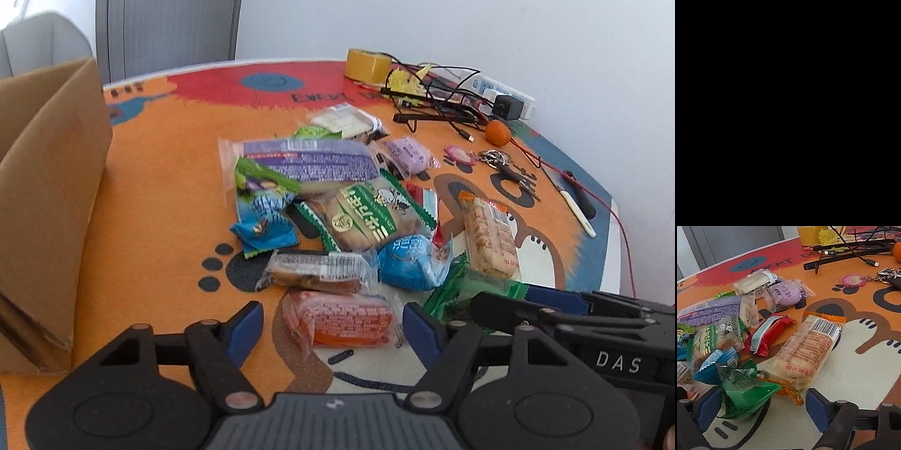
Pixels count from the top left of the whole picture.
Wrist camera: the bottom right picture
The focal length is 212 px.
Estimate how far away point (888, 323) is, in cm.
20.5
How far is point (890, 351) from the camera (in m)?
0.177
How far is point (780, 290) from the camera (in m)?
0.278
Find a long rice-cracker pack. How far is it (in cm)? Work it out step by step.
Position in the image: (808, 352)
Endpoints: (786, 341), (824, 362)
Apparent size = sqrt((824 - 786)^2 + (362 - 341)^2) = 43 px
Real size ≈ 3.9 cm
Depth = focal length * real size / apparent size = 212 * 3.9 / 43 = 19.2 cm
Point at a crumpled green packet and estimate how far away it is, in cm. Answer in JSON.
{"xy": [748, 394], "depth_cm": 15.0}
